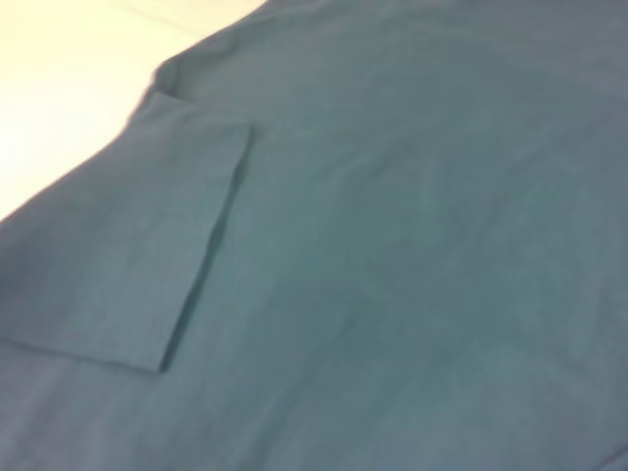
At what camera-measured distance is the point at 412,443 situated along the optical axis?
10.78 inches

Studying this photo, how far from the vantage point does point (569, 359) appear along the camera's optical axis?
0.285m

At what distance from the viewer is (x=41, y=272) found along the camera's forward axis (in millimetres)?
368

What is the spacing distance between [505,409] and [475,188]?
0.134m

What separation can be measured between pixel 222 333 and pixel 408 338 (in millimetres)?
101

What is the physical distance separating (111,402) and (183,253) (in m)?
0.094

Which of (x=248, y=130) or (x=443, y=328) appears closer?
(x=443, y=328)

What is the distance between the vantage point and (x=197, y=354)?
0.319 meters

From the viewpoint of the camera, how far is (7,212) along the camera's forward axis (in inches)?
16.00

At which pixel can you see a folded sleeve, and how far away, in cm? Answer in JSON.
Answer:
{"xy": [118, 254], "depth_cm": 36.7}

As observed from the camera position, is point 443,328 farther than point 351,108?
No

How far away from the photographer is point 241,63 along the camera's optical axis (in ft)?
1.517

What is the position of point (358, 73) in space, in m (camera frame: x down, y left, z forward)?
(-0.119, -0.028, 0.434)

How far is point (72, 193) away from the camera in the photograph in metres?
0.403

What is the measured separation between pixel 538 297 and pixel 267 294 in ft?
0.473

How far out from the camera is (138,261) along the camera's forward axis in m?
0.362

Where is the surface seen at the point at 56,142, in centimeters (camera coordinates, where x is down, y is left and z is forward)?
(-7.0, 19.5, 44.3)

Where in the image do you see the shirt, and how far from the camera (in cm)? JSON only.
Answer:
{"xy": [412, 216], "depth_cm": 34.9}
